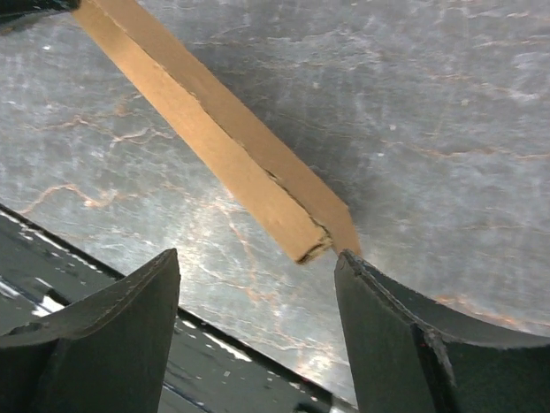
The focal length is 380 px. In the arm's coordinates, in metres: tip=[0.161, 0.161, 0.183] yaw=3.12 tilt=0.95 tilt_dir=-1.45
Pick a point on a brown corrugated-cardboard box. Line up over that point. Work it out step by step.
Brown corrugated-cardboard box: at (277, 187)
Going straight down, the gripper lands at: (274, 251)
Gap right in the image ≈ 0.004 m
Gap up in the image ≈ 0.030 m
Image right, in the arm's axes = (cos(yaw), sin(yaw)) = (cos(3.12), sin(3.12)) = (-1.000, 0.022)
Image up, in the arm's axes = (-sin(yaw), cos(yaw)) = (-0.022, -1.000)
Move = gap right · image right + gap up · image up = 0.004 · (-1.000, 0.022) + 0.030 · (-0.022, -1.000) = (-0.005, -0.030) m
New position = tip + move = (0.161, 0.161) + (-0.005, -0.030) = (0.156, 0.131) m
Length of the move = √((-0.005)² + (-0.030)²) = 0.030 m
Lined up before moving (within 0.02 m)? 0.030 ≥ 0.02, so no
